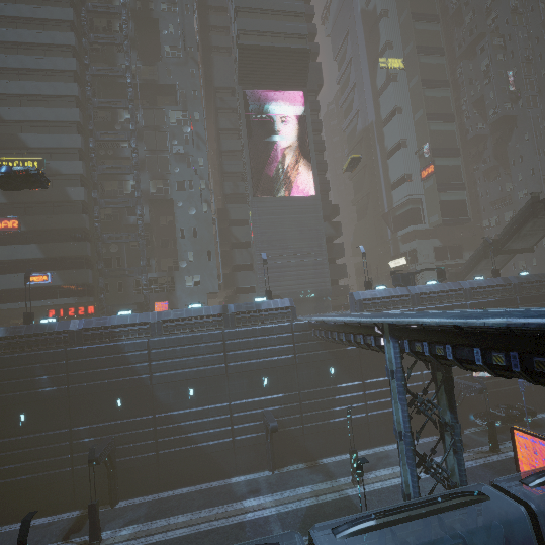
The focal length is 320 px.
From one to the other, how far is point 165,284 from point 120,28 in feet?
108

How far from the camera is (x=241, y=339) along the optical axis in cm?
2749

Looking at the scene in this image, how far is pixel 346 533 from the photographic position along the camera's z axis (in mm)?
10978

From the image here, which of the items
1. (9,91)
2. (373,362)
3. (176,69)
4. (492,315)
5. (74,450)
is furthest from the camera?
(176,69)

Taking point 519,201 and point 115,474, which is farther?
point 519,201

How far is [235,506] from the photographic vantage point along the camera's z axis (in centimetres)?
2182

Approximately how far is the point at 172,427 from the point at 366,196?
59.9 meters

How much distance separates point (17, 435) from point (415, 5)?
79482mm

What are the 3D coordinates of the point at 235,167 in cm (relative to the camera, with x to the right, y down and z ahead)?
(-502, -1404, 4412)

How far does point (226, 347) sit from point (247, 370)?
261cm

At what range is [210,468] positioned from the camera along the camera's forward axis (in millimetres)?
25623

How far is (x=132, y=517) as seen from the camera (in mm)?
21861

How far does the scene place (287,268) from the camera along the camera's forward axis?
40404 millimetres

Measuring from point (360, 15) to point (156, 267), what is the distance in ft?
212

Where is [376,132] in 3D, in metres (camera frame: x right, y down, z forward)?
(20.08, -26.79, 63.23)

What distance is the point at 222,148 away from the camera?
44.1m

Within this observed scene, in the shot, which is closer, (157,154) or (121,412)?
(121,412)

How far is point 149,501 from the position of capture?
23.7m

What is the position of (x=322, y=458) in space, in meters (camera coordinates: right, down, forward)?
(4.29, 16.14, 27.34)

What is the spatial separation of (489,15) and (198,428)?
82.9 m

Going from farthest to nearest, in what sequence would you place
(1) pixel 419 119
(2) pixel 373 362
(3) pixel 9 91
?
(1) pixel 419 119 → (3) pixel 9 91 → (2) pixel 373 362

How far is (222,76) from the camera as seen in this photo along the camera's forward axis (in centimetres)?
4556

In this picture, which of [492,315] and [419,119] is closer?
[492,315]
